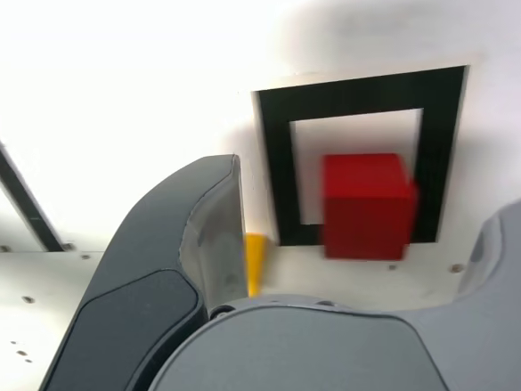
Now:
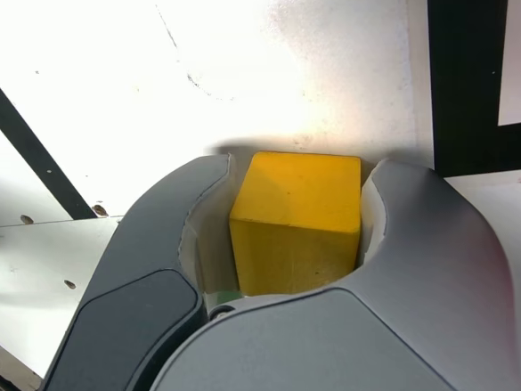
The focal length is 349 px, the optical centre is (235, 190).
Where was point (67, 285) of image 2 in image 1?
[24, 300]
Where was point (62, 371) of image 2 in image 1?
on the gripper
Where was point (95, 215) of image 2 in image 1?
[66, 250]
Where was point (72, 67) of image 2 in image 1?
[70, 162]
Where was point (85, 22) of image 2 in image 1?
[85, 142]
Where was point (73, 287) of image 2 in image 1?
[32, 302]
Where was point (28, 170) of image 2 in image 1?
[17, 215]
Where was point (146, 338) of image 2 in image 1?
on the gripper
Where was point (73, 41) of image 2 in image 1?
[74, 149]
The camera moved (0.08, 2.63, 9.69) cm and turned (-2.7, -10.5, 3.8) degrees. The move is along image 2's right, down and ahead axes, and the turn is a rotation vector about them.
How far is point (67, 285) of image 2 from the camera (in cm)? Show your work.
In image 1: (24, 300)
Lens distortion: small
With the camera's turn undone = (24, 300) rotated by (2.7, 10.5, -3.8) degrees = (112, 284)
Disparity in x = 112 − 67 = 45 px
Pixels from centre = 112 − 235 = -123 px
Depth = (focal length × move right − pixels from centre × move ahead) / disparity = (349 × 0.08 − (-123) × 9.69) / 45 = (27.92 − (-1191.87)) / 45 = 1219.79 / 45 = 27.1 cm
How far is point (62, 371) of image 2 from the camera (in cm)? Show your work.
In image 1: it moves with the camera, so can't triangulate
Estimated depth ≈ 6.1 cm
